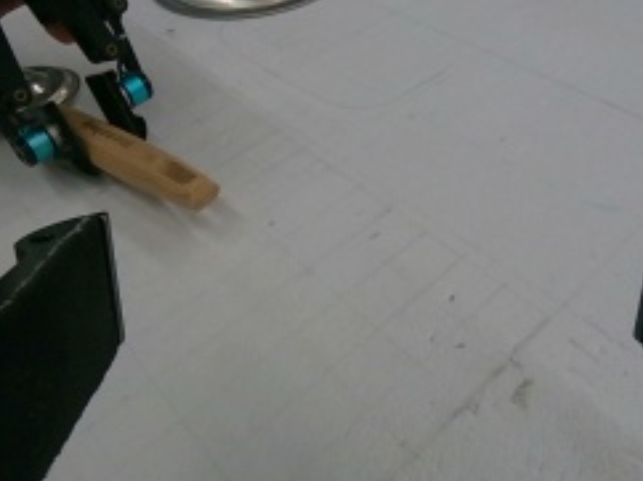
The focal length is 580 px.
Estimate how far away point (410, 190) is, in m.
0.258
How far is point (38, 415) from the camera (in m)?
0.069
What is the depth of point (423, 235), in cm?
23.9
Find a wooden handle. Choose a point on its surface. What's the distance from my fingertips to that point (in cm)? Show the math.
Where the fingertips would meet: pixel (361, 245), depth ≈ 11.2 cm
Wooden handle: pixel (150, 168), depth ≈ 25.0 cm
Ahead = object depth - fingertip depth = 25.0 - 11.2 = 13.8 cm
Right of the fingertips ≈ -8.0 cm
Down from the fingertips ≈ -2.5 cm
Straight-line distance = sqrt(ahead^2 + right^2 + down^2) = sqrt(13.8^2 + (-8.0)^2 + (-2.5)^2) = 16.1 cm
